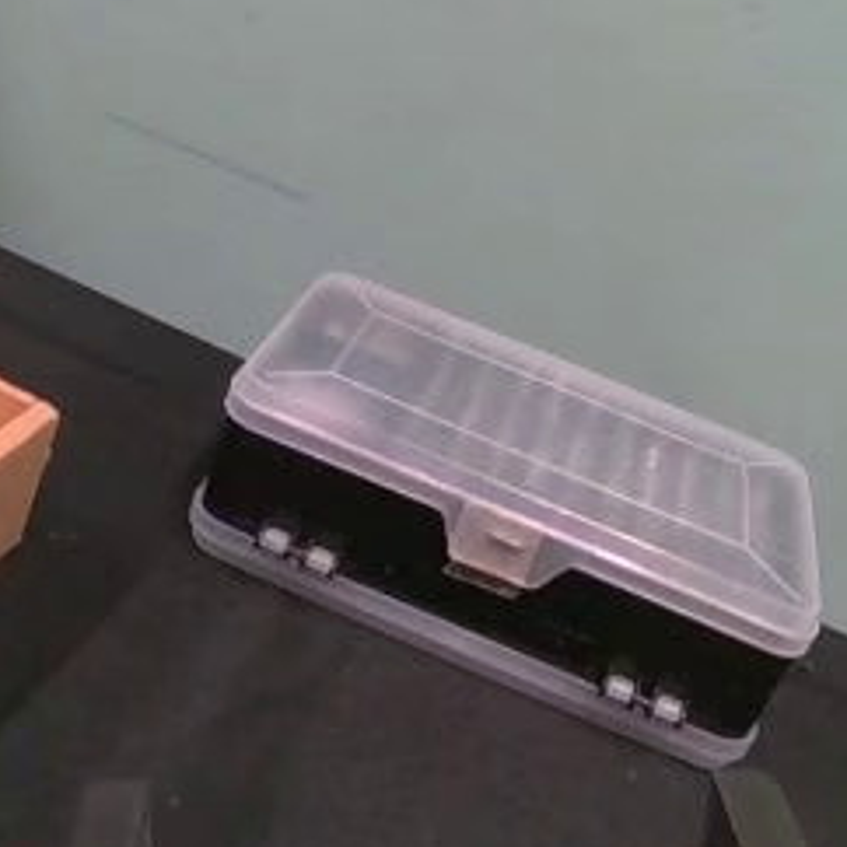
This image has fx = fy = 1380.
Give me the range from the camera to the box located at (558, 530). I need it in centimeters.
~33.0 centimeters.
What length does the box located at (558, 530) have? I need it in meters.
~0.150 meters.
